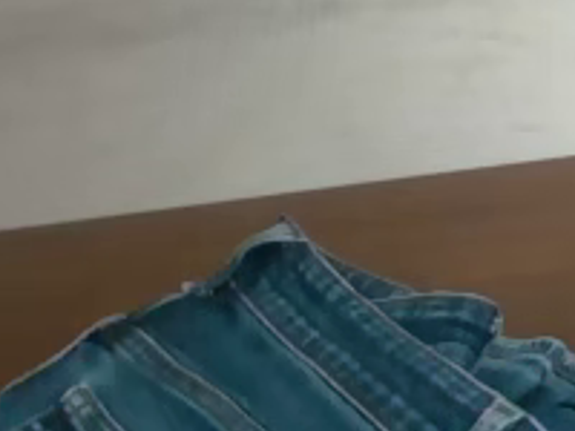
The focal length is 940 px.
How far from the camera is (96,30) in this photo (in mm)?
673

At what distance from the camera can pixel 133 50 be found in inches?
26.44

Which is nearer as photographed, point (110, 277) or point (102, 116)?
point (110, 277)

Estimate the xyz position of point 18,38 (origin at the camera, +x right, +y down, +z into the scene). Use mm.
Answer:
(-170, -115, 692)

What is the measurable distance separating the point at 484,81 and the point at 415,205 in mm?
94

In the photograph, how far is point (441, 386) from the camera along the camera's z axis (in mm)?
346

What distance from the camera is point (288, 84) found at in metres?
0.65

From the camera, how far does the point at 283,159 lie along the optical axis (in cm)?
67.6

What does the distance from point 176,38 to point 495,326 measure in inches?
13.61

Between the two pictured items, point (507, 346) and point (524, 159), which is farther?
point (524, 159)

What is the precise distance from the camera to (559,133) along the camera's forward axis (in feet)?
2.00

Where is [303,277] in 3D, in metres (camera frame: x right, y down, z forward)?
(0.008, 0.028, 0.433)

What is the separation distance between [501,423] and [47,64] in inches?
18.70

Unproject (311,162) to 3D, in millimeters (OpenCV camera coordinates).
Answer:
(19, -37, 671)

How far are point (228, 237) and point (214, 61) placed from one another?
0.383 feet

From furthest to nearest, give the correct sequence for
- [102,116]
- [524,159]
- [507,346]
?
[102,116] → [524,159] → [507,346]

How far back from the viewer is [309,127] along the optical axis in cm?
66.0

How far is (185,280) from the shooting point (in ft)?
1.98

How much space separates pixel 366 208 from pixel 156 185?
168mm

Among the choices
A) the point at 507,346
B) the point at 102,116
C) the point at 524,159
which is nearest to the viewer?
the point at 507,346

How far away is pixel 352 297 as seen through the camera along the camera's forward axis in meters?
0.41

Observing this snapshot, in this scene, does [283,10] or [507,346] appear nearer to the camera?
[507,346]

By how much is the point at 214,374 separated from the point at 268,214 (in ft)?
0.89
